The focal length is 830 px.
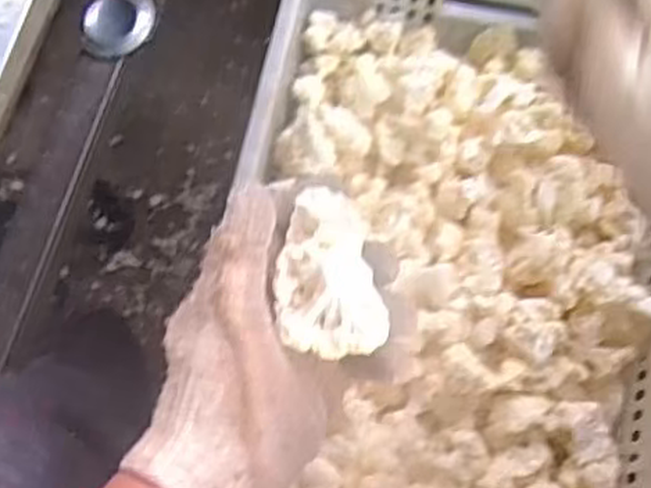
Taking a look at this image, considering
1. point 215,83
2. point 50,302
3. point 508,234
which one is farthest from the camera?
point 215,83

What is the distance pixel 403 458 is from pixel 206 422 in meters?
0.309

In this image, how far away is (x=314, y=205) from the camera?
40.1cm

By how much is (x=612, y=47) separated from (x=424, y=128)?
0.361 meters

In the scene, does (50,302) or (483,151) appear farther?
(50,302)

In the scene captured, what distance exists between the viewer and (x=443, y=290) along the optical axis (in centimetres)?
65.3

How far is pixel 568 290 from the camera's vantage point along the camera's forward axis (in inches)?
26.01

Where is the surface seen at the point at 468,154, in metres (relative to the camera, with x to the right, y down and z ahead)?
(0.120, -0.075, 0.700)

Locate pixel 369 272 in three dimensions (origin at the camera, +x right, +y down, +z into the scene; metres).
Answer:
(0.021, 0.014, 0.403)

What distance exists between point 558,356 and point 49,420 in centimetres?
41.8

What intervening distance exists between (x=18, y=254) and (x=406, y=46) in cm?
39.0

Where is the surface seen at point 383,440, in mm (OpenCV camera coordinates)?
(43, 146, 615)

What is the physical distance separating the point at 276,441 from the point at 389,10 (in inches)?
20.88

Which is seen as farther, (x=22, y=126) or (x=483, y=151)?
(x=22, y=126)

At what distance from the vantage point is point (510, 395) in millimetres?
646

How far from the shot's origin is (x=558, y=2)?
1.145 feet

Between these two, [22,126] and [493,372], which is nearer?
[493,372]

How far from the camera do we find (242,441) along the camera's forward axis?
343 millimetres

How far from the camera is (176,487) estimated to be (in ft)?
1.100

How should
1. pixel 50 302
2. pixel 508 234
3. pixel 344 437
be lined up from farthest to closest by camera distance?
pixel 50 302, pixel 508 234, pixel 344 437

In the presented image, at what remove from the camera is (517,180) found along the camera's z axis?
685mm

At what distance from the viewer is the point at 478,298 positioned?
643 millimetres

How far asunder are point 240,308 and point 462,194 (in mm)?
364
